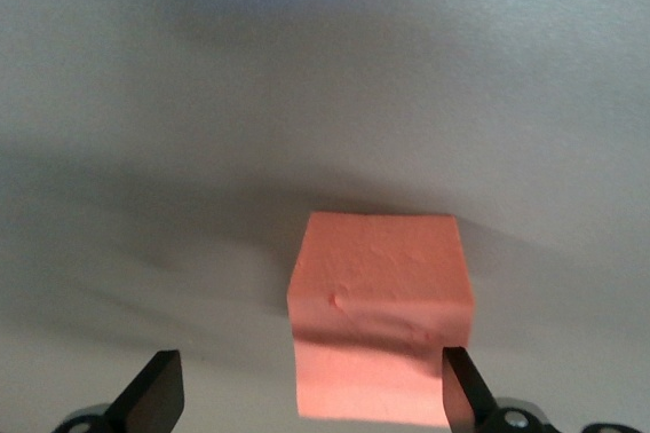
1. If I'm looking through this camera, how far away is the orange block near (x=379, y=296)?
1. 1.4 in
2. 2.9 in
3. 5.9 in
3. 5.9 in
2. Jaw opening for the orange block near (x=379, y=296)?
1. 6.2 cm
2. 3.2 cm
1. 6.2 cm
